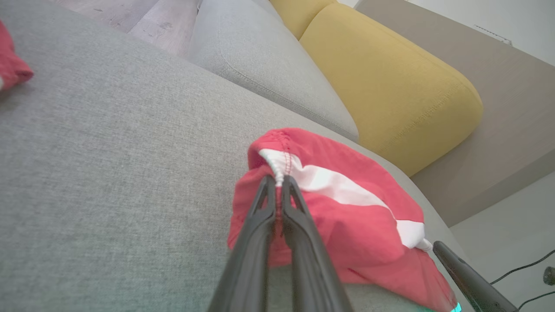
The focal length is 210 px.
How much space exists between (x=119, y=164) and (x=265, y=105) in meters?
0.233

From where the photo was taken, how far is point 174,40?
1.134 m

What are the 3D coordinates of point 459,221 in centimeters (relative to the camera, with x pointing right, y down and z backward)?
(81.3, 25.1, -91.6)

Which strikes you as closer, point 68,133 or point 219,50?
point 68,133

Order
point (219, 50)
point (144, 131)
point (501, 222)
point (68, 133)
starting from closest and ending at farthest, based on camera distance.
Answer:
point (68, 133), point (144, 131), point (219, 50), point (501, 222)

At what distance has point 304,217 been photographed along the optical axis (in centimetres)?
7.9

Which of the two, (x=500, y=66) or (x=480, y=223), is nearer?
(x=500, y=66)

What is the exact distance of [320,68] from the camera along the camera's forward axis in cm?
115.3

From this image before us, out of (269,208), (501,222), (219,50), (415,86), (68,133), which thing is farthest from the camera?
(501,222)

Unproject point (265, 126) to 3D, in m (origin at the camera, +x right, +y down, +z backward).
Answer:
(-0.016, -0.050, -0.273)

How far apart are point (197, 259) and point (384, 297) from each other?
0.612ft

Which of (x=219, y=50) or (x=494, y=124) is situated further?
(x=494, y=124)

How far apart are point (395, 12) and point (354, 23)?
436mm

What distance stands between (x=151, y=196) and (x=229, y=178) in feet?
0.201

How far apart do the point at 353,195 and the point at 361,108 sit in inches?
31.02

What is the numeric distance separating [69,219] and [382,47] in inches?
41.51

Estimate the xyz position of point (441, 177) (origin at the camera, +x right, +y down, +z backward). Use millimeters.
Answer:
(653, 46, -827)

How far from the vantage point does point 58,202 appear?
0.103 metres

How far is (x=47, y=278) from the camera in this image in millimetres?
85

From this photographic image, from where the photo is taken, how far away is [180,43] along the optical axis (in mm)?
1163

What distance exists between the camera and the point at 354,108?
875 millimetres

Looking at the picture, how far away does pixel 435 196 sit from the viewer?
824mm

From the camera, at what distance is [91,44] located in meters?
0.191
